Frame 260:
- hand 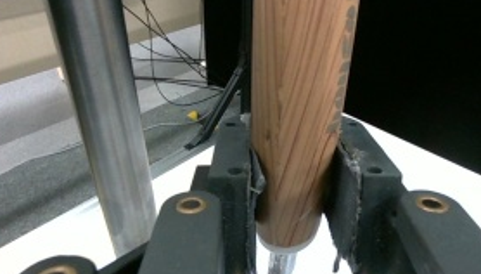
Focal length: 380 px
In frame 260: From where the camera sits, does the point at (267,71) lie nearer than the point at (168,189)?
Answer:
yes
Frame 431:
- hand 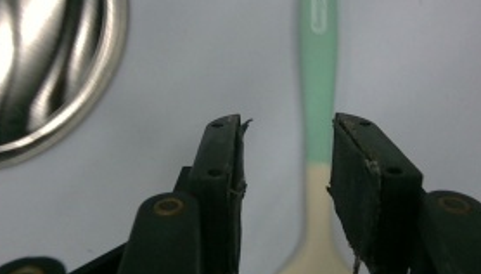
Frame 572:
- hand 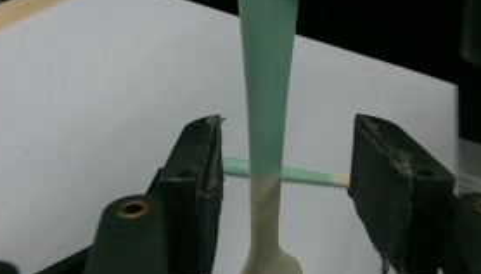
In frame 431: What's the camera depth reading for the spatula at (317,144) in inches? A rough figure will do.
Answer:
7 inches.
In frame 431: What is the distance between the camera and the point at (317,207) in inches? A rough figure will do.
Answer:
Looks like 7 inches.
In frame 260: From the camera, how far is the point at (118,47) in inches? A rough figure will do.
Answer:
Its depth is about 4 inches.
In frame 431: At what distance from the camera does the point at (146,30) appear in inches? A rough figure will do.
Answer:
7 inches or so.
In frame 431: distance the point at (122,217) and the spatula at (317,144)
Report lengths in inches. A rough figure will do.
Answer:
Close to 4 inches.
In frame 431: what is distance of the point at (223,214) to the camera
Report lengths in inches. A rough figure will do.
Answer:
3 inches from the camera.
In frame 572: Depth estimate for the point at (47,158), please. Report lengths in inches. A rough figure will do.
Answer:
The camera is 12 inches from the point at (47,158).
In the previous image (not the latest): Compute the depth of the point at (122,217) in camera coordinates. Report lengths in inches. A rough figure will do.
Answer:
Approximately 7 inches.
